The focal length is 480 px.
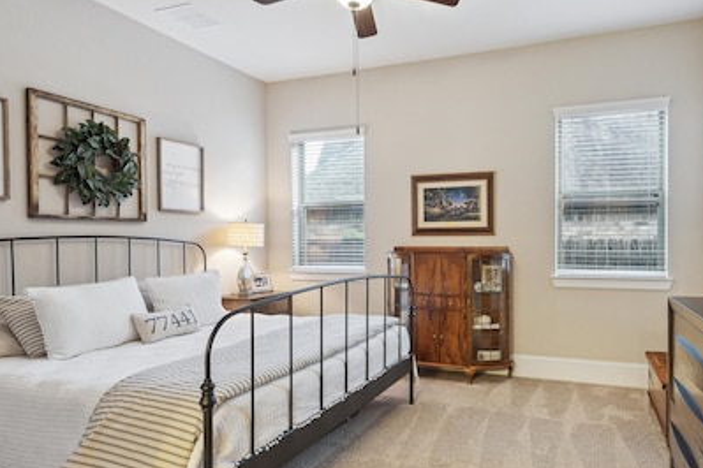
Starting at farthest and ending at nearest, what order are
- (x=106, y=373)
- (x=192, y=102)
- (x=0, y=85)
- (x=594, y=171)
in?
(x=192, y=102) → (x=594, y=171) → (x=0, y=85) → (x=106, y=373)

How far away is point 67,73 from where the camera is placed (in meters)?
3.55

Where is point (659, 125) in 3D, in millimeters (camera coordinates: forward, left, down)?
(3555, -2466, -866)

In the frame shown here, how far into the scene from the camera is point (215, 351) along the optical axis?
2512 millimetres

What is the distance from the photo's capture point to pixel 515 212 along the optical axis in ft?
13.3

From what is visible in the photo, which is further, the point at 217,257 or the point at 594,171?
the point at 217,257

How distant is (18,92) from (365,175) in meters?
2.63

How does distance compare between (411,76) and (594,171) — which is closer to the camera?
(594,171)

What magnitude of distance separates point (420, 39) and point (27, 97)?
275cm

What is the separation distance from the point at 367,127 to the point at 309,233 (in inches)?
49.1

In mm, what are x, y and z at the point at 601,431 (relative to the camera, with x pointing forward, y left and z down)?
(2743, -1570, 1242)

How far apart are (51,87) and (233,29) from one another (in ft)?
4.36

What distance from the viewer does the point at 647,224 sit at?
359 cm

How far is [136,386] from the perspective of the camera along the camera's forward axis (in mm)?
1967

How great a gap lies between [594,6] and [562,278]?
6.83ft

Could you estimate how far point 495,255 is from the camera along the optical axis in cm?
390

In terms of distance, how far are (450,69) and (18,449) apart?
157 inches

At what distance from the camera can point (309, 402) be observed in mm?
2293

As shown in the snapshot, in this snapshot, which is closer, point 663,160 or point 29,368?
point 29,368

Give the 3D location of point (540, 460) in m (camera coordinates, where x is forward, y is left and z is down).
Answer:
(2.45, -1.04, 1.25)

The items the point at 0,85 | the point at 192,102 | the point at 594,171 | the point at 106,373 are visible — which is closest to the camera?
the point at 106,373

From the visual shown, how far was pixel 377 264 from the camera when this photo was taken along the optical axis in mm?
4714

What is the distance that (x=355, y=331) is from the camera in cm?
296
